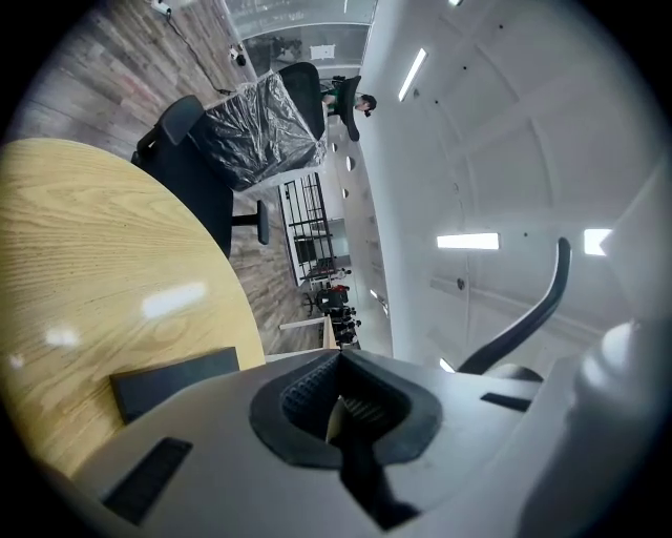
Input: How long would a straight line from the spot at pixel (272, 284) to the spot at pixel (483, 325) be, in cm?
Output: Around 398.0 centimeters, point to point.
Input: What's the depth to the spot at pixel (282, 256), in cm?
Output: Somewhere near 316.4 centimeters.
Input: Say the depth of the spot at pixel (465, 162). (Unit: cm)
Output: 227.0 centimeters or so.
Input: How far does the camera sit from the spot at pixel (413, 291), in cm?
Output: Roughly 401.1 centimeters.
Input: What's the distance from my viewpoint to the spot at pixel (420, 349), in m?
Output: Around 4.285 meters.
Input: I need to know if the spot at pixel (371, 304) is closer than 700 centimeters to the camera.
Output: Yes.
